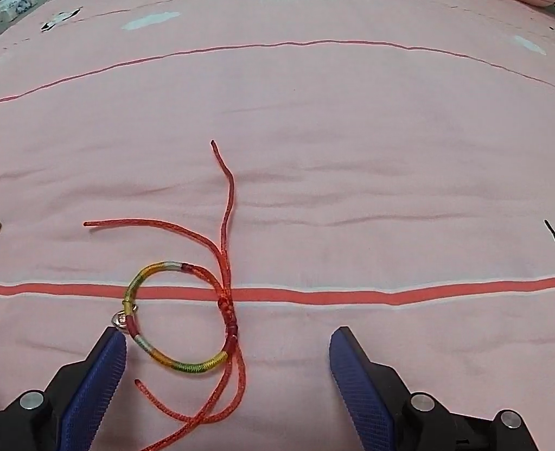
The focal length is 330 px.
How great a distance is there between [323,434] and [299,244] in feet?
0.258

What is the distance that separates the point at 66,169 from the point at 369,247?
18.3 centimetres

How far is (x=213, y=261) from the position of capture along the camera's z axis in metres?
0.138

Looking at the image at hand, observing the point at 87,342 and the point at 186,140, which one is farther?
the point at 186,140

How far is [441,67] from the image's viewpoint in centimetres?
25.4

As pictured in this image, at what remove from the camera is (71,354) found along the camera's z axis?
0.111 m

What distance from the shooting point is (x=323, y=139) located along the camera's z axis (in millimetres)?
186

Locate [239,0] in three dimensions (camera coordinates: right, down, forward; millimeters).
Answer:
(-39, -305, 374)

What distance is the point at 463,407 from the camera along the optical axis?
3.93 inches

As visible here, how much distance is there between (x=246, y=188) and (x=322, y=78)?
124 mm

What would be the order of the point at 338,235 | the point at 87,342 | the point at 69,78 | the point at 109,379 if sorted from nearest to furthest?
1. the point at 109,379
2. the point at 87,342
3. the point at 338,235
4. the point at 69,78

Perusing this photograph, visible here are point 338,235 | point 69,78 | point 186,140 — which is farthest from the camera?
point 69,78

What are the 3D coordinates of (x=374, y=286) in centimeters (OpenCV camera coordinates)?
(4.1, 2.4, 13.2)

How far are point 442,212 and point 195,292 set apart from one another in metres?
0.126

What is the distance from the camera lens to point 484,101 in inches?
8.82

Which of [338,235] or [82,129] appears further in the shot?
[82,129]

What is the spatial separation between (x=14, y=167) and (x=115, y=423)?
199 millimetres

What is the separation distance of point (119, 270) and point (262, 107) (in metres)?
0.134

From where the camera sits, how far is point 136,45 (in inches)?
11.71

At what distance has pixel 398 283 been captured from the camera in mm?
133

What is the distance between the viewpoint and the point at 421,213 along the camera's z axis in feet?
0.507

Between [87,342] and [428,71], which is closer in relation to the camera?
[87,342]

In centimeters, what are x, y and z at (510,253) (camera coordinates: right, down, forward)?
(12.0, 1.1, 14.0)
